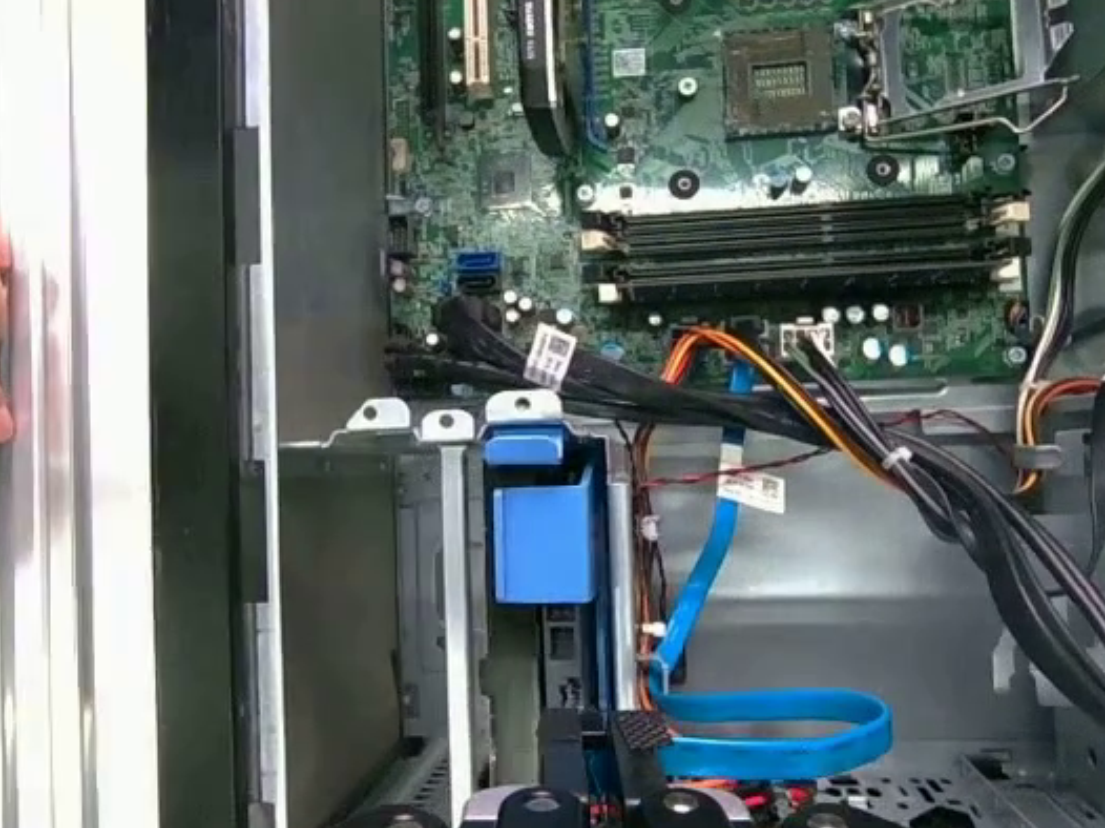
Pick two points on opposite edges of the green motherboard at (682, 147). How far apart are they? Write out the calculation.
Real size ≈ 24.4 cm
Edge pixels: (389, 147), (1019, 147)
Size in pixels = 1019 − 389 = 630 px
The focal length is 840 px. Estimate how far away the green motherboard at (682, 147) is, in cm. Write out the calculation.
Distance from the camera = focal length × real size / size in pixels = 840 × 24.4 / 630 = 32.5 cm
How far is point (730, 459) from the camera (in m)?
0.277
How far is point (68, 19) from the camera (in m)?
0.390
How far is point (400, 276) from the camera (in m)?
0.334
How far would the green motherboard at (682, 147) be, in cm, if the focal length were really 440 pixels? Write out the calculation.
Distance from the camera = focal length × real size / size in pixels = 440 × 24.4 / 630 = 17.0 cm
